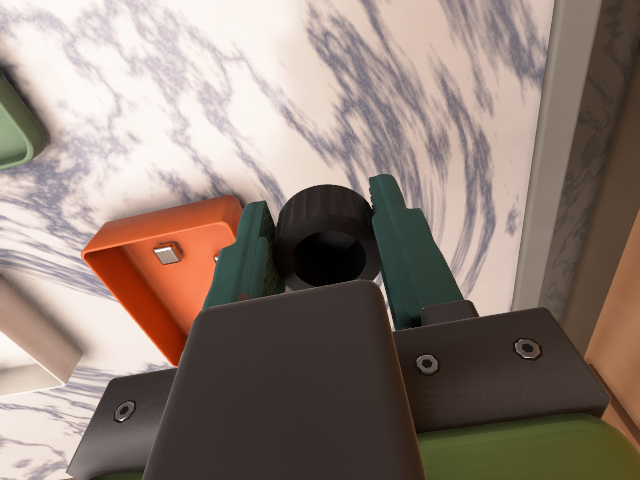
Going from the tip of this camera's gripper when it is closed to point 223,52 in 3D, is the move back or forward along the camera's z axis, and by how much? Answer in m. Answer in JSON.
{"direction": "forward", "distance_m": 0.087}

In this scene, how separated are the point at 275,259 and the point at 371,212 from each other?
0.045 metres

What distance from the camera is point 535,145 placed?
0.290 m

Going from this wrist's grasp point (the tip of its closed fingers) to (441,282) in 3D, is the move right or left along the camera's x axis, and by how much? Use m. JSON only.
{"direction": "right", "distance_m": 0.030}

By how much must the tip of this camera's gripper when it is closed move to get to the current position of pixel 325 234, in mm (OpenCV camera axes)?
(1, 9, 4)

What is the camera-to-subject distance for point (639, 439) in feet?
0.923

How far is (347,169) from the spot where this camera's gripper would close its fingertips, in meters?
0.152

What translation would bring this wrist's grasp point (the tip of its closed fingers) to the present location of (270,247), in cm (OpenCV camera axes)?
(-2.1, 1.4, -1.6)

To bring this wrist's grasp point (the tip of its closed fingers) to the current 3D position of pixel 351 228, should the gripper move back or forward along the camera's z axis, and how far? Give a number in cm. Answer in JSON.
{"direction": "back", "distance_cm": 2.5}

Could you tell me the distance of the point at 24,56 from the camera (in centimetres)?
24.3

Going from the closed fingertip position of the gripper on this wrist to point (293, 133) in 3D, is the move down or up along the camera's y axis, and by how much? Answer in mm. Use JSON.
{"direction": "up", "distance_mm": 73}

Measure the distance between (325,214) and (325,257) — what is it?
0.138 feet

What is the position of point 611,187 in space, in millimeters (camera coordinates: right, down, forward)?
(943, -170, 1153)

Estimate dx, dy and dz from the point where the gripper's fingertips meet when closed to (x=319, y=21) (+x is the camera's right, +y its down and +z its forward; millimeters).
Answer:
(-2, -133, 77)

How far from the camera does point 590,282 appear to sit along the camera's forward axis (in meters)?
1.364

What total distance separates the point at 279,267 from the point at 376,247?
39mm

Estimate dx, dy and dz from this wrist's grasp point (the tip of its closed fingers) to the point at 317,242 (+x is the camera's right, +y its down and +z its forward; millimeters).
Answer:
(-3, 12, 6)

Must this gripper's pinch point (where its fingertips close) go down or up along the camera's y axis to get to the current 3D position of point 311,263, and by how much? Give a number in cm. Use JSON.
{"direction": "down", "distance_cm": 2.2}

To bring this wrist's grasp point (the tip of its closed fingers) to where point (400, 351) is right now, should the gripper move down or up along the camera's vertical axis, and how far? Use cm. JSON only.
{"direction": "down", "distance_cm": 3.3}

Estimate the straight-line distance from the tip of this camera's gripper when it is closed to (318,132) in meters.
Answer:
0.143
